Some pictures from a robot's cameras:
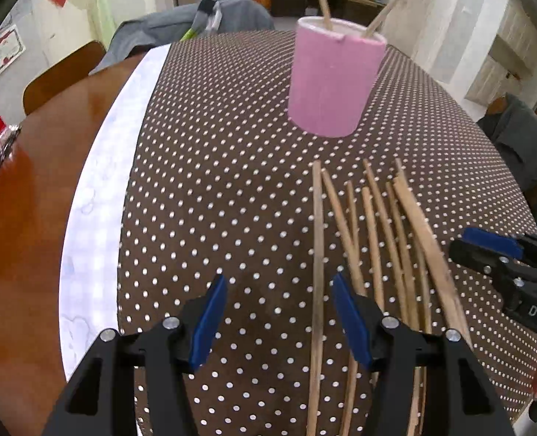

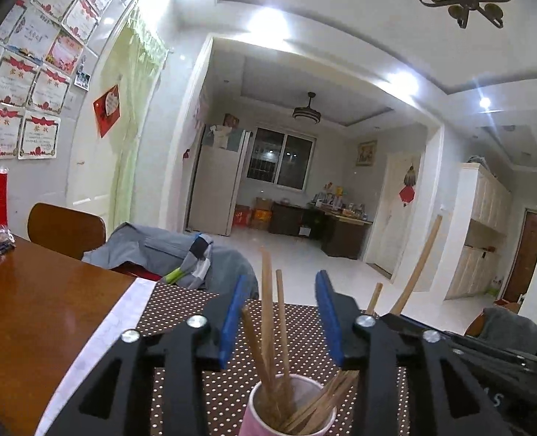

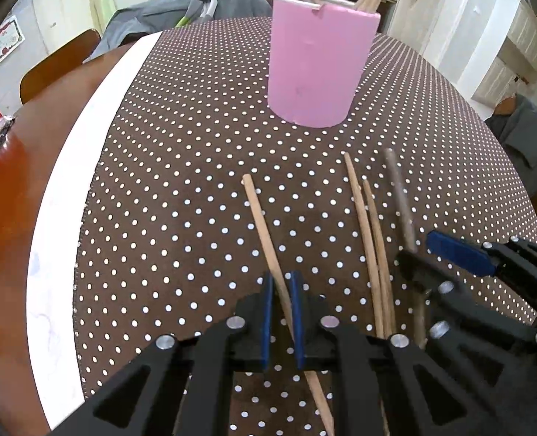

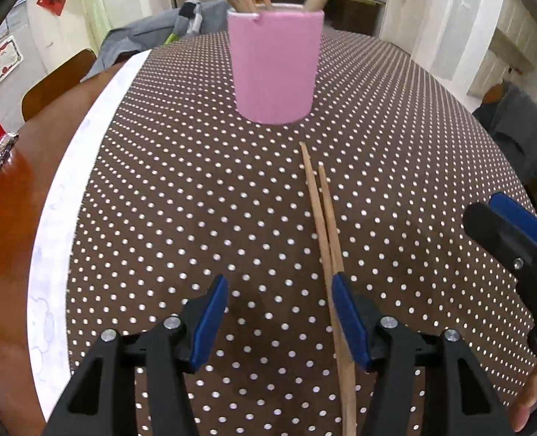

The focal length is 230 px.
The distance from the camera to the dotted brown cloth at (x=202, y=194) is 17.2 cm.
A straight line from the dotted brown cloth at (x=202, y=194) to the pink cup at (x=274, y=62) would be 11.8 cm long.
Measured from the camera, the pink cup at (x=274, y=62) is 14.5 cm away.
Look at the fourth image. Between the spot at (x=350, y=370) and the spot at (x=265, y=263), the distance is 8.7 cm.
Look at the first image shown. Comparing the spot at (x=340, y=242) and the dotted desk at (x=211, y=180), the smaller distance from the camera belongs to the spot at (x=340, y=242).
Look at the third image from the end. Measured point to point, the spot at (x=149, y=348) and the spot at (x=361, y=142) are 506.5 cm apart.
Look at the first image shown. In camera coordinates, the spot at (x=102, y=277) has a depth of 14.7 cm.
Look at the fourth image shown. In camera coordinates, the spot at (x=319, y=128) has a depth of 20.6 cm.
